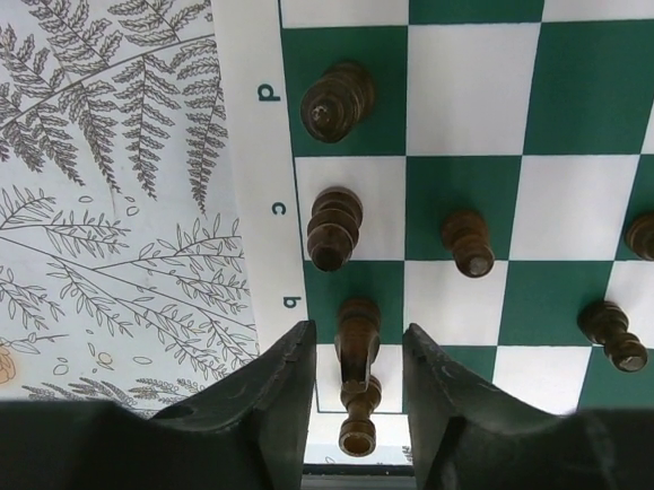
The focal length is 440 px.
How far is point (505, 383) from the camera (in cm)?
18.2
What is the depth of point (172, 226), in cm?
15.9
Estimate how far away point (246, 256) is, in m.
0.161
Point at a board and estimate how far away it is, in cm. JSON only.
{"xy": [533, 113], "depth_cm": 13.4}
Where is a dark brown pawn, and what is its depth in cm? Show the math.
Position in the image: (337, 102)
Edge pixels: (317, 81), (358, 122)
Apparent size = √((358 - 317)² + (122 - 81)²) = 58 px
Actual size ≈ 1.2 cm
Depth = focal length · actual size / apparent size = 440 · 1.2 / 58 = 9.1 cm
